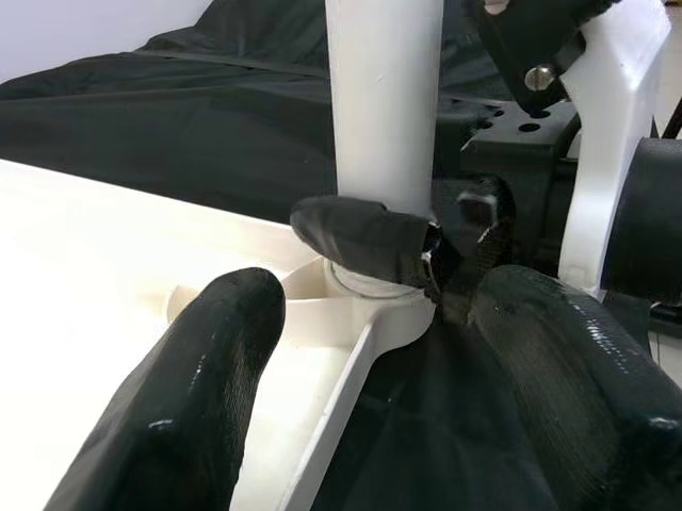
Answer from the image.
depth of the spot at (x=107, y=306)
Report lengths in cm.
21.1 cm
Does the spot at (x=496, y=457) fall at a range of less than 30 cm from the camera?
yep
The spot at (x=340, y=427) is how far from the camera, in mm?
161 mm
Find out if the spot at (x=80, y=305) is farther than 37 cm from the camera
nope
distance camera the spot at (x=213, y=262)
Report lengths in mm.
221 mm
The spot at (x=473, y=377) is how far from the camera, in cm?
18.1 cm
